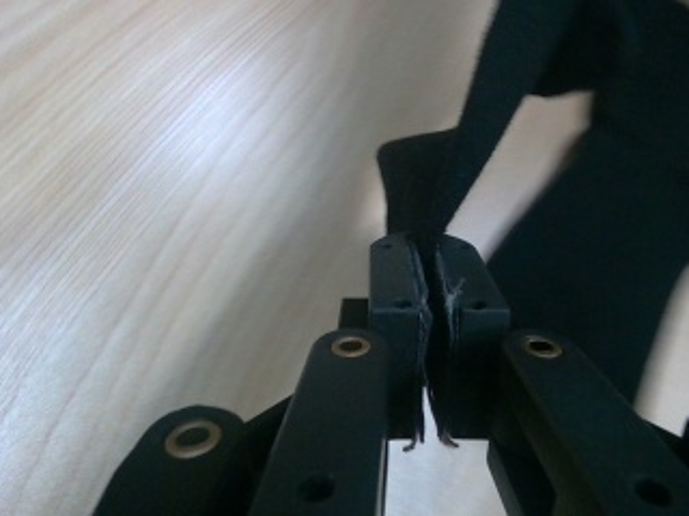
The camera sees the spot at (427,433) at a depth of 157 millimeters.
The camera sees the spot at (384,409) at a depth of 61 millimeters.
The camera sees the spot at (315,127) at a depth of 187 millimeters.
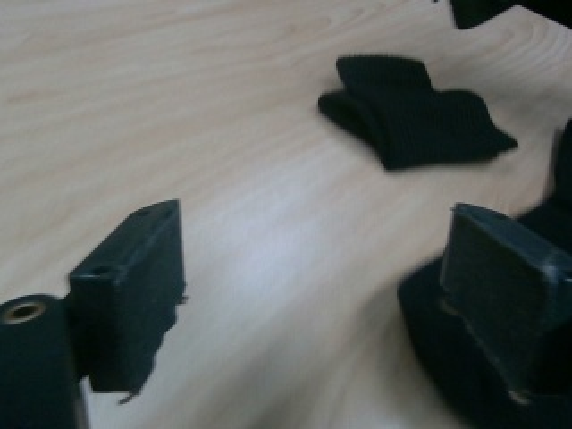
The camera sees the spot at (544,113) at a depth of 300 millimeters.
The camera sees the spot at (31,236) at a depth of 154 millimeters.
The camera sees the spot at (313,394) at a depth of 135 millimeters.
